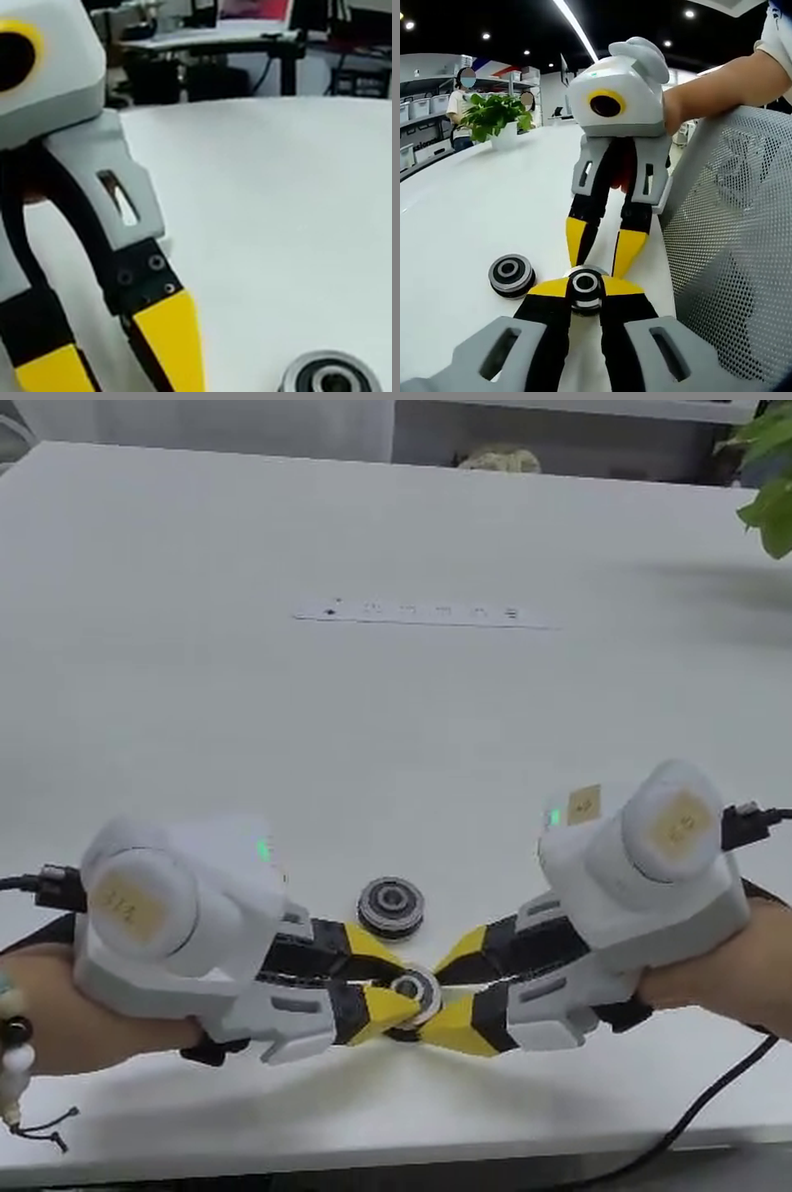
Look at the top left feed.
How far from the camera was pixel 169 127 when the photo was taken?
0.494 meters

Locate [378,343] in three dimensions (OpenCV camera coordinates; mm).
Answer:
(93, 68, 169)

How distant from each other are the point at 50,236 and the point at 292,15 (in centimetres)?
57.1

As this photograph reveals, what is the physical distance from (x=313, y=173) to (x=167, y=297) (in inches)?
10.63

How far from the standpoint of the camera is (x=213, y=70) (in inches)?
105.32

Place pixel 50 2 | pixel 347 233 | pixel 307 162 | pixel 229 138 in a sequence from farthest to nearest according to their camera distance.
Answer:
pixel 229 138, pixel 307 162, pixel 347 233, pixel 50 2

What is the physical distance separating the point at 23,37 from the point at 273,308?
16.7 centimetres

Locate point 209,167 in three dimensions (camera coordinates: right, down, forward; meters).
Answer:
(0.013, -0.027, 0.363)

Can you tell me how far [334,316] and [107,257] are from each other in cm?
12.6

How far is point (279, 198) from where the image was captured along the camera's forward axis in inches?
12.07

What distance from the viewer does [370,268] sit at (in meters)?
0.225

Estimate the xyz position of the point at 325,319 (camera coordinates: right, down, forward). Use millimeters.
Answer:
(67, 60, 185)

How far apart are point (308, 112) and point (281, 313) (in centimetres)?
44.6

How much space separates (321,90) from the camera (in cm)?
201.6

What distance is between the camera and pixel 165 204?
299 mm

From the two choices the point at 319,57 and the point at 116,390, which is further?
the point at 319,57

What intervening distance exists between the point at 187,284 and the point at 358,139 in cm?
34.9

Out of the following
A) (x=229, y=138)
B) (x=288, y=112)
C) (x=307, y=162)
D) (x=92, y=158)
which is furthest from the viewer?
(x=288, y=112)

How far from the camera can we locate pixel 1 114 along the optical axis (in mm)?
107

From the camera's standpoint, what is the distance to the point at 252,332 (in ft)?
0.585

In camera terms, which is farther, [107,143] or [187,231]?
[187,231]

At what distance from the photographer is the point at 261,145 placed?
1.385 ft

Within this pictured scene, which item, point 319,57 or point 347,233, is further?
point 319,57
